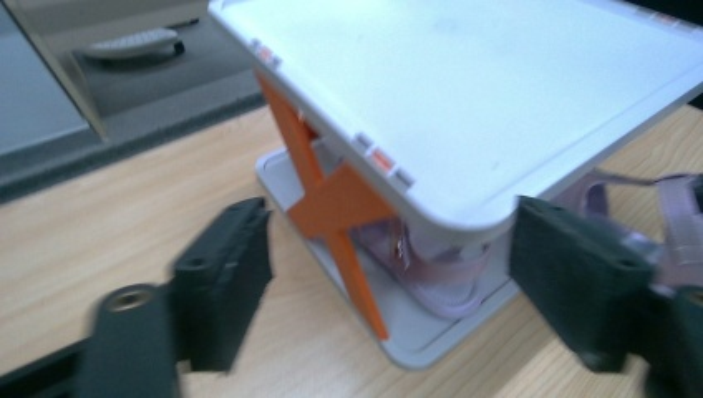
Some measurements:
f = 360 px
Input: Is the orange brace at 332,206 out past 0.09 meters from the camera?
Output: yes
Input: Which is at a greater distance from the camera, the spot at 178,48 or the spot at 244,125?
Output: It's the spot at 178,48.
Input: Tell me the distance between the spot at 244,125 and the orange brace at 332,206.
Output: They're about 0.274 meters apart.
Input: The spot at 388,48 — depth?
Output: Looks like 0.214 meters.
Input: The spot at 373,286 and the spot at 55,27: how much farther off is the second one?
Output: Approximately 0.941 meters.
